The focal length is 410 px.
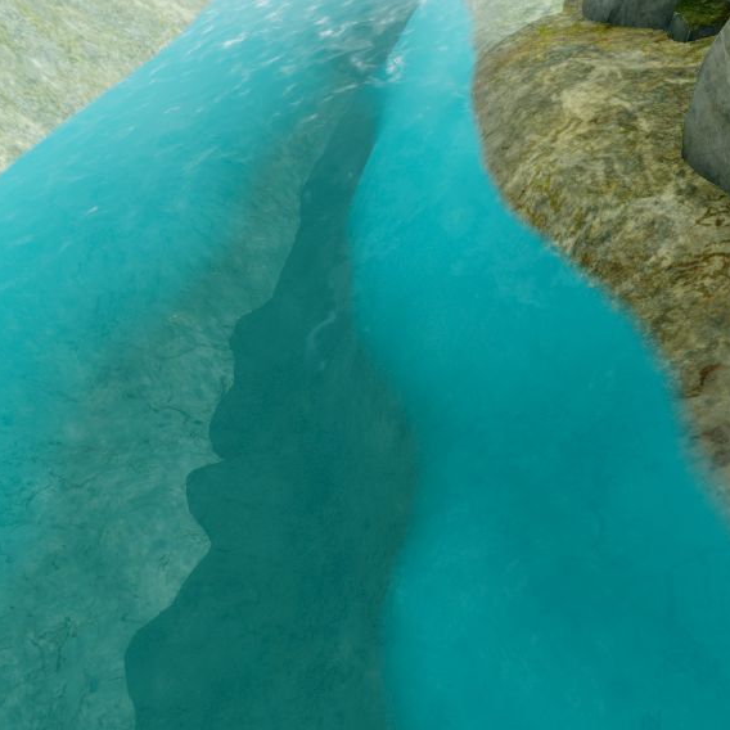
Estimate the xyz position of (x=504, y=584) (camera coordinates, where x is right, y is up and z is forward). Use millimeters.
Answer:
(2365, -3702, 7128)

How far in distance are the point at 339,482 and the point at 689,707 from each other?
11.7 metres

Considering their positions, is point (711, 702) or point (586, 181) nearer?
point (711, 702)

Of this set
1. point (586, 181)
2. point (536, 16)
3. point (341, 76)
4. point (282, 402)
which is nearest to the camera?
point (586, 181)

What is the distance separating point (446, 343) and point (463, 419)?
1.89 m

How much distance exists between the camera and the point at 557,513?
732cm

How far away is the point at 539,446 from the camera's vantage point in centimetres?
815

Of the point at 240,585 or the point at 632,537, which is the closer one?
the point at 632,537

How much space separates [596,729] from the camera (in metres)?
5.65

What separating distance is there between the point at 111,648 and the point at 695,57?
19.8 metres

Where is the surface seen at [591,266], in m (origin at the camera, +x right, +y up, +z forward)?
(4.20, 1.83, 7.55)

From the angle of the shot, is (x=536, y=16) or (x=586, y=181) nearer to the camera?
(x=586, y=181)

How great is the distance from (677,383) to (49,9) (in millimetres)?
25434

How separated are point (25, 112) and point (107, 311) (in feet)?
28.7

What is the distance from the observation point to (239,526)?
1405cm

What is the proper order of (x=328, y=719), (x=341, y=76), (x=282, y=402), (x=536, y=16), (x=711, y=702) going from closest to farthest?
(x=711, y=702) < (x=328, y=719) < (x=536, y=16) < (x=282, y=402) < (x=341, y=76)

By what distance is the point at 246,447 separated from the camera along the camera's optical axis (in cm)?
1601

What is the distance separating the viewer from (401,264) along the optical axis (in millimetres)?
11397

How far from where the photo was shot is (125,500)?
1254 cm

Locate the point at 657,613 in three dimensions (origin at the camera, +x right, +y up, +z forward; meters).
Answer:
(4.05, -3.43, 5.83)

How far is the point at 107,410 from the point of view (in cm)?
1428

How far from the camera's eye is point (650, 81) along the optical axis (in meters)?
8.35

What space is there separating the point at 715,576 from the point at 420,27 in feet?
64.9
